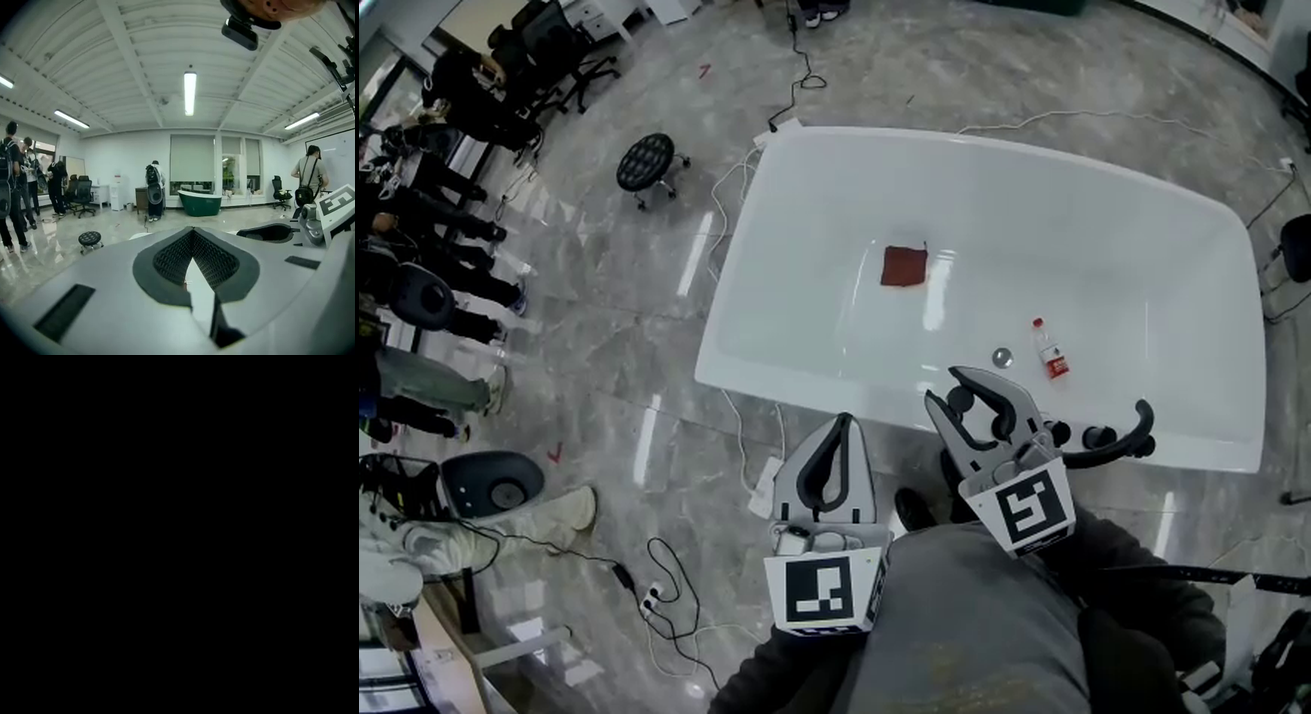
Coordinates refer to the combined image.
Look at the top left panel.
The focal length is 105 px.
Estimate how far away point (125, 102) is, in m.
2.076
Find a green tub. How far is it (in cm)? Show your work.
Pixel: (207, 202)
Endpoints: (180, 202), (220, 207)
Size in the image = √((220 − 180)² + (207 − 202)²) = 40 px
Physical size ≈ 112.6 cm
Distance from the camera = focal length × physical size / size in the image = 105 × 112.6 / 40 = 295.6 cm
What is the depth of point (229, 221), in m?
2.446
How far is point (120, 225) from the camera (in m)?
1.964
